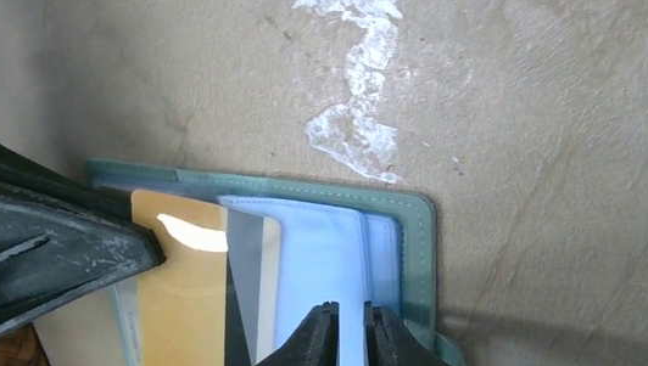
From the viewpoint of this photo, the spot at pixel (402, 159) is 146 mm away.
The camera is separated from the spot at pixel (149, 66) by 198 mm.
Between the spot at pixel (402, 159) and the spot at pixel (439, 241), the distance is 25 mm.
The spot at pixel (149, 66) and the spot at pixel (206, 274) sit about 79 mm from each other.
